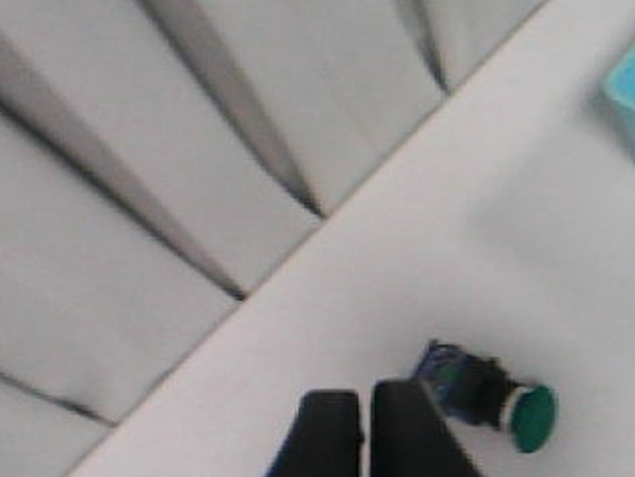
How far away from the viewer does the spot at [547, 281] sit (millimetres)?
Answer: The depth is 605 mm.
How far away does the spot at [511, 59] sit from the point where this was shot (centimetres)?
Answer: The spot at [511, 59] sits about 69.7 cm away.
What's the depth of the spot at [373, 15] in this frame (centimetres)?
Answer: Close to 57.5 cm.
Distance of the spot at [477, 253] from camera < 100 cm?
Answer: Yes.
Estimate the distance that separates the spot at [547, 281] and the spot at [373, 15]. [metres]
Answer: Best guess: 0.196 m.
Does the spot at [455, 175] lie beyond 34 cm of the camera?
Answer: Yes.
